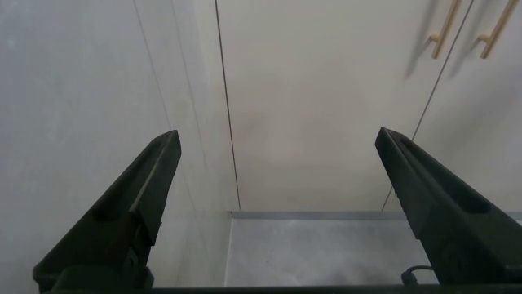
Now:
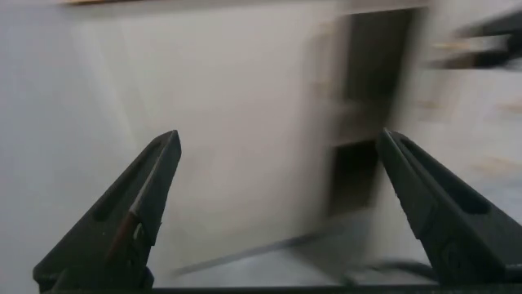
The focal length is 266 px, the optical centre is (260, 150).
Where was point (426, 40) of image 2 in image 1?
out of view
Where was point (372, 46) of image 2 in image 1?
out of view
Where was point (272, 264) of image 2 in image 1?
[320, 232]
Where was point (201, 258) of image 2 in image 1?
[254, 207]
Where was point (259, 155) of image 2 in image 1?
[336, 113]
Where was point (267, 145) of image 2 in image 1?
[348, 103]
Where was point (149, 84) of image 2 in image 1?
[240, 11]
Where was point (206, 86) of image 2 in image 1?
[298, 23]
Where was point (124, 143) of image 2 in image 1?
[205, 72]
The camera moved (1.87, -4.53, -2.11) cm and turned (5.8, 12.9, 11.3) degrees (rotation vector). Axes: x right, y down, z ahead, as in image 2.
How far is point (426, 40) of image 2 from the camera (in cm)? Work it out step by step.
Same point in image 1: out of view, so can't triangulate
Depth ≈ 53.8 cm
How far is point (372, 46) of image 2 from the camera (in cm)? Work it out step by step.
Same point in image 1: out of view, so can't triangulate
Depth ≈ 50.6 cm
